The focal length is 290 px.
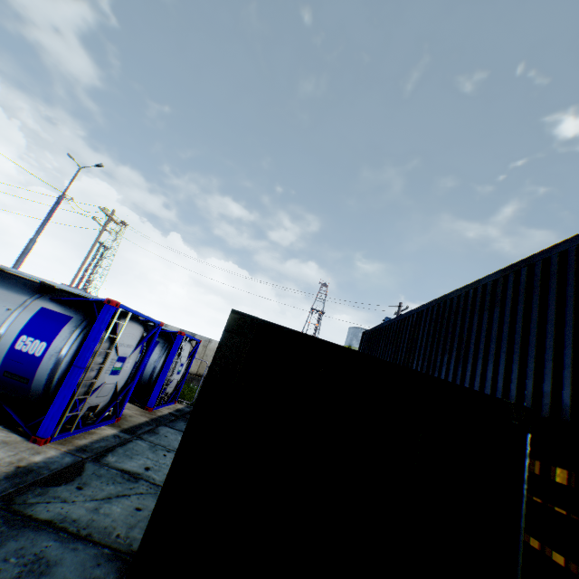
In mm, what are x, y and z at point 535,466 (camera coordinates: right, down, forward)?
(3250, 2340, 3830)

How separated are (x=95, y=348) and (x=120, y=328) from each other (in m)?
0.80

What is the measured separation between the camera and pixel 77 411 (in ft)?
20.9

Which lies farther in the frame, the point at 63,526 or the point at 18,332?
the point at 18,332

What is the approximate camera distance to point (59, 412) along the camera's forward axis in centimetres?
575

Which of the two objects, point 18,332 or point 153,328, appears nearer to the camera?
point 18,332

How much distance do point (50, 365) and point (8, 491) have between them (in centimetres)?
253

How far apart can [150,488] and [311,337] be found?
514cm

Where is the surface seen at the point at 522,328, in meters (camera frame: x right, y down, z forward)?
(3.94, 0.66, 4.89)

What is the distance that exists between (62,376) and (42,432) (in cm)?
105

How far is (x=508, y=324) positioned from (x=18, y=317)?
987 cm

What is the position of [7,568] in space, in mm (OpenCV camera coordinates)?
(-2852, 2824, 2930)

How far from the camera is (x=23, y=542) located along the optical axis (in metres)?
3.30

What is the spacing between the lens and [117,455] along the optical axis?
6.20m

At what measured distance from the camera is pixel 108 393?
7.39 meters

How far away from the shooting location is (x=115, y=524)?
13.4ft

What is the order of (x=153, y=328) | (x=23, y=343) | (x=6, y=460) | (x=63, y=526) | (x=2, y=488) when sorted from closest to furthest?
(x=63, y=526)
(x=2, y=488)
(x=6, y=460)
(x=23, y=343)
(x=153, y=328)

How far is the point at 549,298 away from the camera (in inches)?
179

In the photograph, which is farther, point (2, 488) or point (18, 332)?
point (18, 332)

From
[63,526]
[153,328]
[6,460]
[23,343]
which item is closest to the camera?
[63,526]

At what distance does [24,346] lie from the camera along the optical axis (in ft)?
19.9

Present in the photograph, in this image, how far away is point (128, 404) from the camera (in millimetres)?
10398

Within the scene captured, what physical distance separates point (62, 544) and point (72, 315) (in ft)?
14.6
